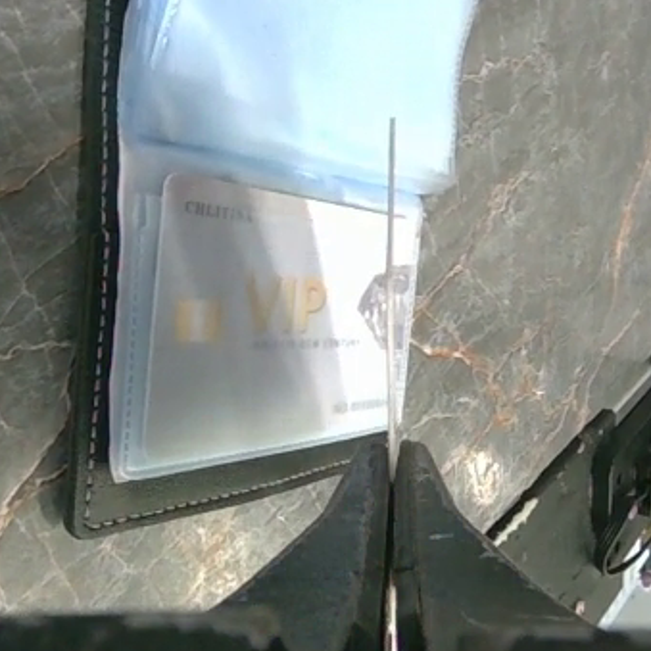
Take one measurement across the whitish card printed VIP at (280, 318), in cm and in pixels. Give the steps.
Actual size ≈ 5.7 cm
Edges: (270, 452), (291, 196)
Size in pixels = √((291 − 270)² + (452 − 196)²) = 257 px
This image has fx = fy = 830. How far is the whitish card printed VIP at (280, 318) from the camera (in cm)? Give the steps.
Distance from the camera = focal length × actual size / size in pixels = 830 × 5.7 / 257 = 18.4 cm
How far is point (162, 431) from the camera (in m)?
0.166
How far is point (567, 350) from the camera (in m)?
0.337
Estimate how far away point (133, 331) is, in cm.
15.7
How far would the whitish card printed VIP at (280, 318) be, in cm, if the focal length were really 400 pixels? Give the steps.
Distance from the camera = focal length × actual size / size in pixels = 400 × 5.7 / 257 = 8.9 cm
